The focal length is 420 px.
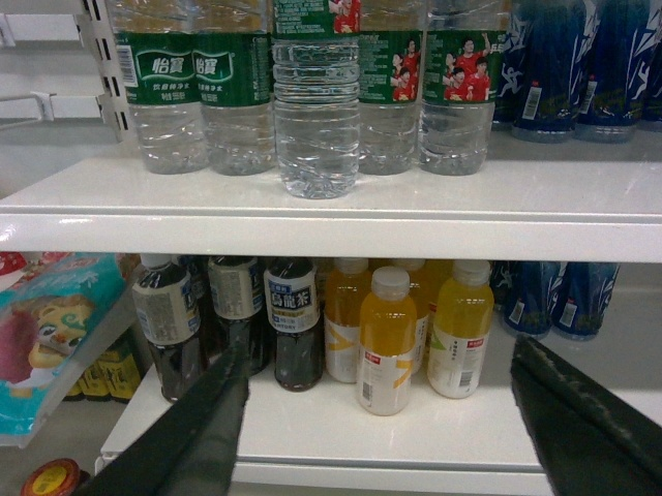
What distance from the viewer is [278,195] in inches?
13.13

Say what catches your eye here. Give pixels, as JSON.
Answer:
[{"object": "glossy white shelf", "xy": [414, 212]}]

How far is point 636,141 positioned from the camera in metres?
0.49

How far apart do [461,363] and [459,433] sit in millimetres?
82

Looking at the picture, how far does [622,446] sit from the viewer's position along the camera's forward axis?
0.216 feet

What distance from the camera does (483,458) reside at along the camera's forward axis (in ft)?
1.50

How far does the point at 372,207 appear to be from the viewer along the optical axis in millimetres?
311

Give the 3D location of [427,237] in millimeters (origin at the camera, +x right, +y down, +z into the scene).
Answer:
(63, -15, 300)

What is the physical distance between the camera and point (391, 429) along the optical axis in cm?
49.0

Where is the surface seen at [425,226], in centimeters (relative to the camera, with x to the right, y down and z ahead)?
(6.1, -2.2, 29.8)

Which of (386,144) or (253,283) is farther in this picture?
(253,283)

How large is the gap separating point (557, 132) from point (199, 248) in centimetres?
41.8

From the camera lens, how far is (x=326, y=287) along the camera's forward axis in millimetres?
501

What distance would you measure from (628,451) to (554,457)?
0.062 ft

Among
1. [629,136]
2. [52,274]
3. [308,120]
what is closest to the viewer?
[308,120]

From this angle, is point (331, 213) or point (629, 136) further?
point (629, 136)

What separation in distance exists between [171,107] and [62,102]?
1.158 ft

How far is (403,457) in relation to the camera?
45.8cm
